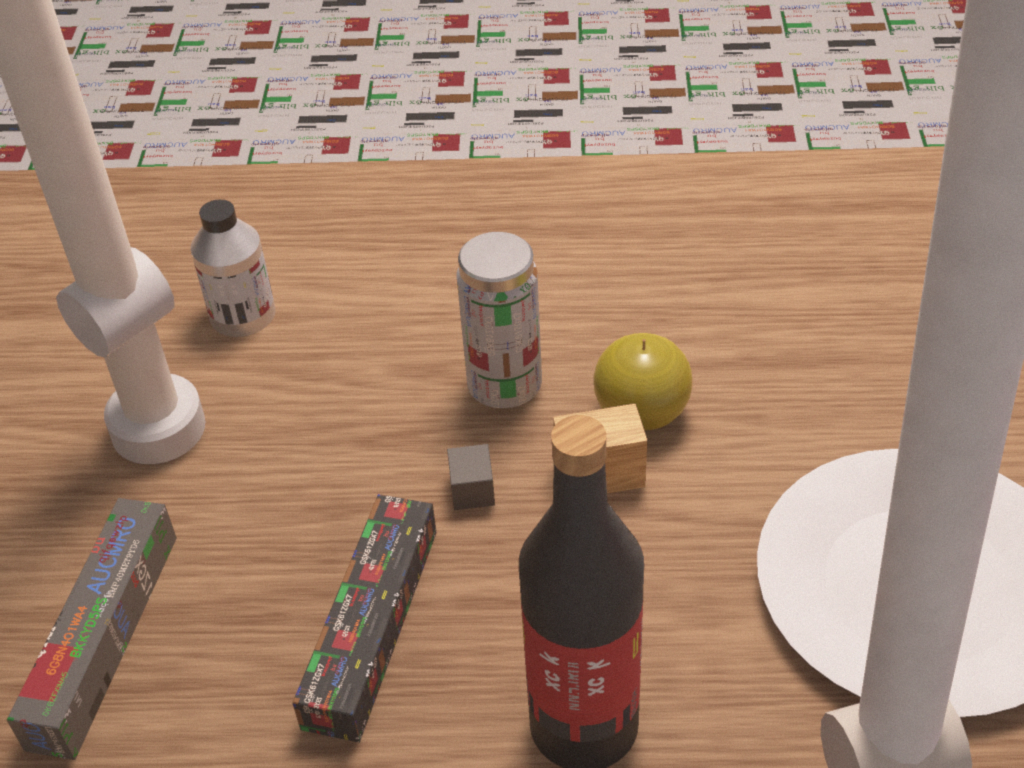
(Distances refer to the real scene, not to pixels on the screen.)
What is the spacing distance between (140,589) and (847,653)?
1.706 ft

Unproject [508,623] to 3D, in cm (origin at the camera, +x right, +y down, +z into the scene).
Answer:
(-0.3, 17.7, 105.2)

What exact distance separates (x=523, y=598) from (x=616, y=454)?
26.0cm

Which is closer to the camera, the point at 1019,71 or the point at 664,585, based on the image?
the point at 1019,71

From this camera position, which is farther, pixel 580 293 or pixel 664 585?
pixel 580 293

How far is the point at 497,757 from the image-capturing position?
38.45 inches

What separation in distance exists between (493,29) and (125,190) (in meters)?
1.717

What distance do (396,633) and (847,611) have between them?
1.084 ft

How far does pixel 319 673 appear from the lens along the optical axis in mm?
986

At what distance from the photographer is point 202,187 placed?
143.1 centimetres

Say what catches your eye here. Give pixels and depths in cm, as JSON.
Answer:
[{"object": "box", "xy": [93, 630], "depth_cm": 101.2}]

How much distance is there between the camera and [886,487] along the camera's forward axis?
111.1cm

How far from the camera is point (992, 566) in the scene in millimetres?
1063

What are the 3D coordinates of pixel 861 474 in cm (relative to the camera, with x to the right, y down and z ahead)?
(27.4, 7.1, 111.7)

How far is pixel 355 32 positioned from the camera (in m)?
3.036

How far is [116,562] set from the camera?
1.053 m

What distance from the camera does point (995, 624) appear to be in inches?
40.45

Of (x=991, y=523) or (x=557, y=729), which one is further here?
(x=991, y=523)
